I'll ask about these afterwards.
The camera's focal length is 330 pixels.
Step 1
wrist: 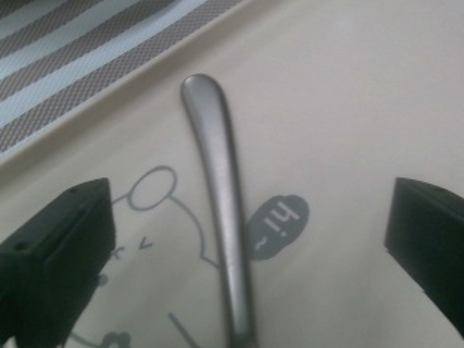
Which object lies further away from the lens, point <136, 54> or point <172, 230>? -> point <136, 54>
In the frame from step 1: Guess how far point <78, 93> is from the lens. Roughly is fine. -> approx. 14 cm
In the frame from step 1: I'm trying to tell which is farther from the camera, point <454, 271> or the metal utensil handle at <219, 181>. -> the metal utensil handle at <219, 181>
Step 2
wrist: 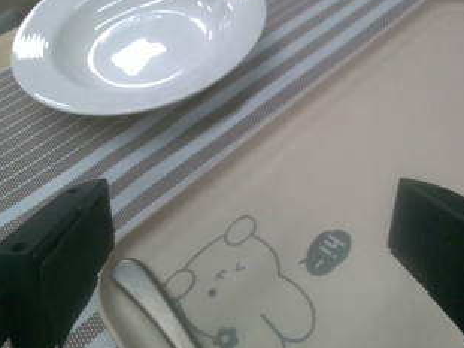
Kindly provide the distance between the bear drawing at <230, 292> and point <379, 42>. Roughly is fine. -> approx. 23 cm
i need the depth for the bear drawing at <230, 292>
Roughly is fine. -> approx. 18 cm
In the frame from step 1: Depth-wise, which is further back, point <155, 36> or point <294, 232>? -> point <155, 36>
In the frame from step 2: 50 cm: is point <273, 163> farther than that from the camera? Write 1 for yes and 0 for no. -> 0
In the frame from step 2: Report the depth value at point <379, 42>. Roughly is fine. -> approx. 27 cm
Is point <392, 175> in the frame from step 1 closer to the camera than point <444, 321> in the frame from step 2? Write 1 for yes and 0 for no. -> 1
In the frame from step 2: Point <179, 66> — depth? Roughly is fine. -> approx. 27 cm
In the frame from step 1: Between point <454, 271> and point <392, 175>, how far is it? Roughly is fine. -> approx. 7 cm
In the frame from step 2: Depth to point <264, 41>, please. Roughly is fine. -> approx. 29 cm
